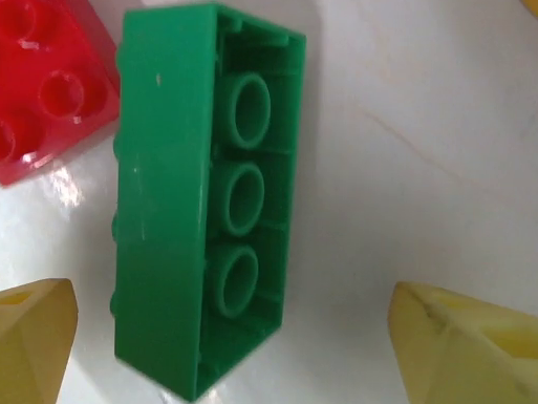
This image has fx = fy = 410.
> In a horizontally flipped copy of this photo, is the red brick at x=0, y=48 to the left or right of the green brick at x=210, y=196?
right
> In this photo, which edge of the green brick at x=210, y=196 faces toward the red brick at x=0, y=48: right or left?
left
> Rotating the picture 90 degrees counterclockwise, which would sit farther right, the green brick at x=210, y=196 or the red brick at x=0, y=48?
the green brick
